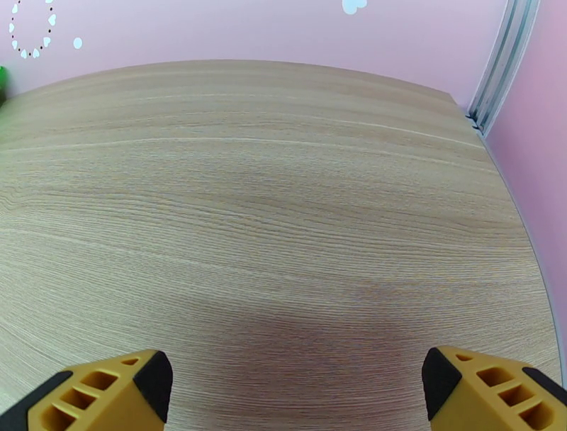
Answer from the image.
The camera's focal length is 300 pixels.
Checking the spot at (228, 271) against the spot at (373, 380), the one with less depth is the spot at (373, 380).
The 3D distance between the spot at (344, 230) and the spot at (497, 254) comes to 5.5 inches.
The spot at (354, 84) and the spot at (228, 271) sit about 11.7 inches from each other.
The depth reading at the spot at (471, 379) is 2.5 inches.
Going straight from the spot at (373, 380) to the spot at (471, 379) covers 3.7 inches.
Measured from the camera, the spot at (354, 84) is 13.9 inches away.
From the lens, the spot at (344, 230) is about 8.2 inches away.
